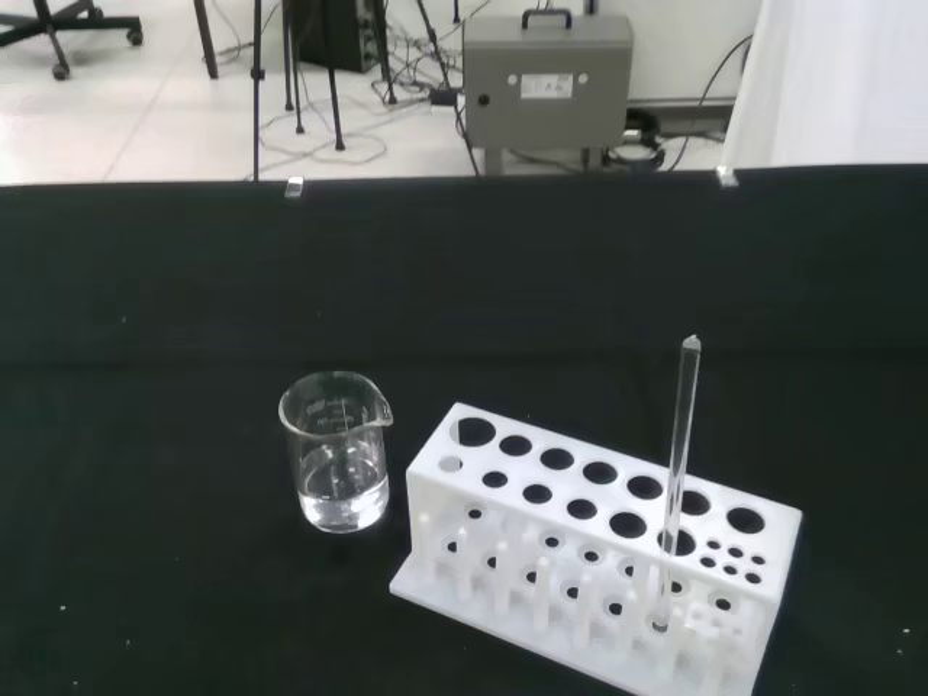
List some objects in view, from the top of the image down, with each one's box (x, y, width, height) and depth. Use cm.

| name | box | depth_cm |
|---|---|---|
| black speaker | [290, 0, 93, 72] | 307.5 |
| gray metal box | [464, 10, 170, 139] | 235.3 |
| glass beaker | [278, 371, 115, 163] | 63.6 |
| white test tube rack | [390, 403, 412, 293] | 54.1 |

